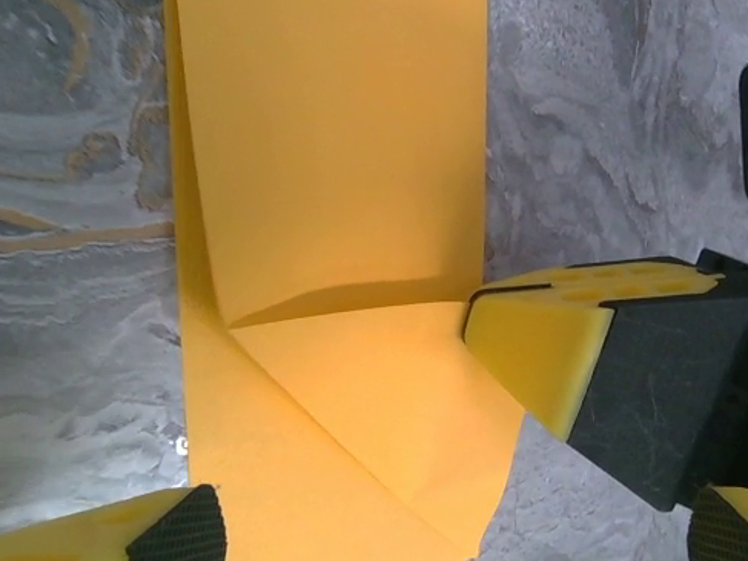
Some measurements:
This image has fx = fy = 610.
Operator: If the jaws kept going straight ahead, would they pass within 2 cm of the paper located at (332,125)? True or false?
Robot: false
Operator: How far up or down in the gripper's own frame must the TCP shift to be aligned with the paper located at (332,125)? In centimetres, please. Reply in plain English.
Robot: For the arm to point straight at the paper located at (332,125), its up/down shift in gripper coordinates is 4.7 cm up.
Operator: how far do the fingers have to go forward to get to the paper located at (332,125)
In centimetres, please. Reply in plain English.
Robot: Depth-wise, along the approach, the paper located at (332,125) lies in front of the fingers by 7.1 cm.
